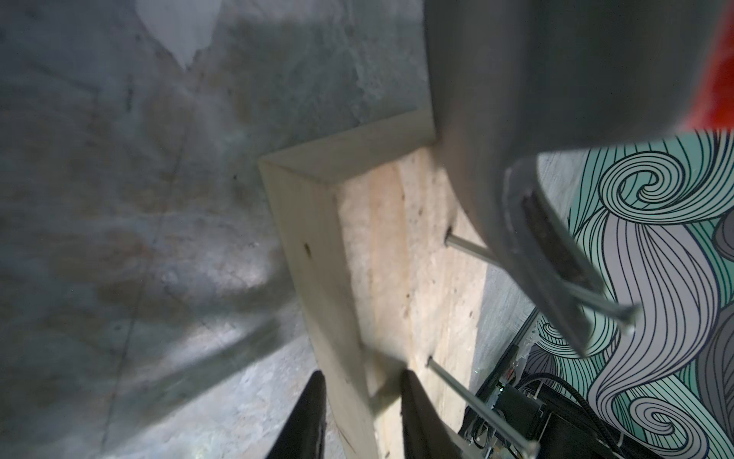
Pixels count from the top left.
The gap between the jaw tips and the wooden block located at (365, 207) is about 68 millimetres.
